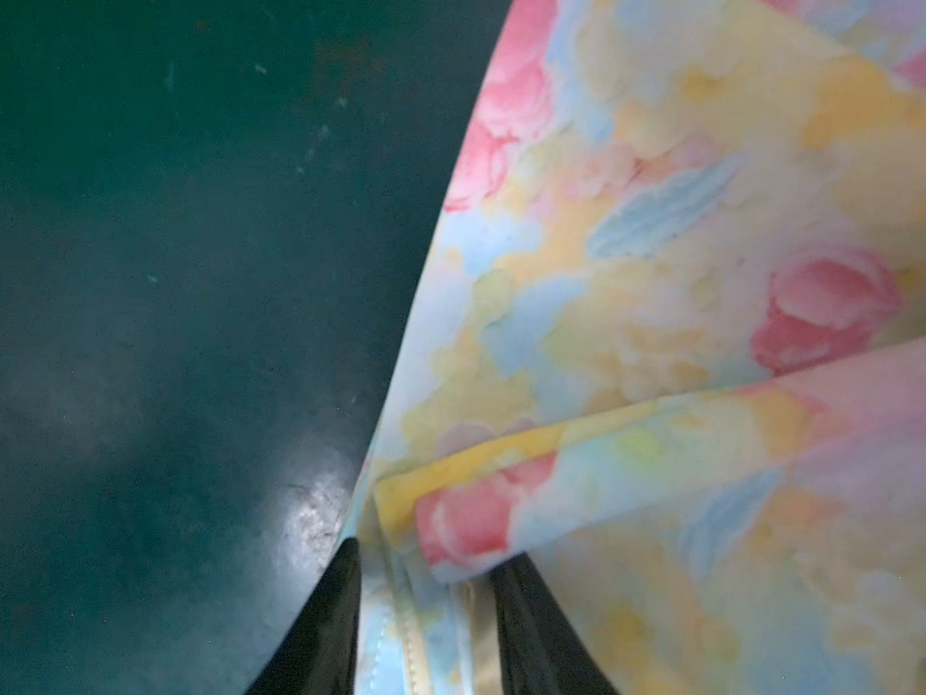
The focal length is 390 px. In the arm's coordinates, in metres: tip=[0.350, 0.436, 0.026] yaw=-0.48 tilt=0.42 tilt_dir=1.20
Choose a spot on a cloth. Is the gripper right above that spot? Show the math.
Cloth: at (701, 220)
Going straight down, the gripper lands at: (415, 565)
Error right in the image ≈ 0.067 m
Error up in the image ≈ 0.078 m
Image right, in the arm's axes = (cos(yaw), sin(yaw)) = (cos(-0.48), sin(-0.48)) = (0.887, -0.462)
Image up, in the arm's axes = (-sin(yaw), cos(yaw)) = (0.462, 0.887)
Move = error right * image right + error up * image up = 0.067 * (0.887, -0.462) + 0.078 * (0.462, 0.887) = (0.095, 0.038) m
Goal = tip + move = (0.350, 0.436) + (0.095, 0.038) = (0.445, 0.474) m
Distance to move = sqrt(0.095^2 + 0.038^2) = 0.102 m
Lined up (within 0.02 m)? 0.102 >= 0.02, so no
